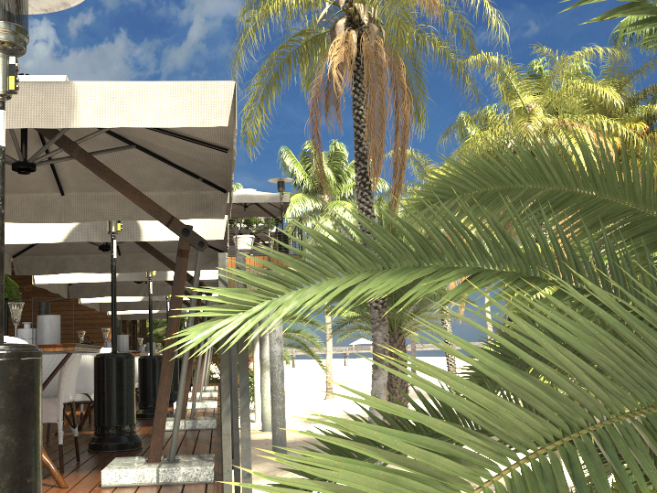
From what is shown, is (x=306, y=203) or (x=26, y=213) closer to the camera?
(x=26, y=213)

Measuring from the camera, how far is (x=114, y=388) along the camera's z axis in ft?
19.5

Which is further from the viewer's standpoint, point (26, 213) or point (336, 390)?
point (336, 390)

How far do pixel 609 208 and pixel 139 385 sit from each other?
7117 mm

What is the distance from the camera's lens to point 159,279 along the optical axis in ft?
33.2

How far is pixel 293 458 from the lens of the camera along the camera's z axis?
1.06m

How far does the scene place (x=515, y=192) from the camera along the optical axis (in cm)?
360

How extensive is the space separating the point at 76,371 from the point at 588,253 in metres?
9.84

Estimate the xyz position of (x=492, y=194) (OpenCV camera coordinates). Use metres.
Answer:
(0.74, -0.23, 3.69)

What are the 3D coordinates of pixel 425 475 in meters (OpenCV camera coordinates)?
(0.14, 0.32, 1.14)

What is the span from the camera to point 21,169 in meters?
4.57

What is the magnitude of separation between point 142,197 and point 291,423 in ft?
87.1

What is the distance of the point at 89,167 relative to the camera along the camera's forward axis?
464 cm

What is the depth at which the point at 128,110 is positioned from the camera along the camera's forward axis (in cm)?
353

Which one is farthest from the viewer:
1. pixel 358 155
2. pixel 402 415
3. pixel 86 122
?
pixel 358 155

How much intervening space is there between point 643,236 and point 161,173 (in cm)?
349

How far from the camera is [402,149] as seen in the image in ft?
58.6

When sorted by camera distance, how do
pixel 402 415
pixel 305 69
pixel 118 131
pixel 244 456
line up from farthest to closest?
pixel 305 69, pixel 118 131, pixel 244 456, pixel 402 415

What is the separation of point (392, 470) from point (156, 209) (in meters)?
3.74

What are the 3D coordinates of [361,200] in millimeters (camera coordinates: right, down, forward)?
(731, -1020, 18191)

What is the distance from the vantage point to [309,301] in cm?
238

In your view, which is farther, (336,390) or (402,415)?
(336,390)

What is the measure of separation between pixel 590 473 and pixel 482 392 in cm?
19
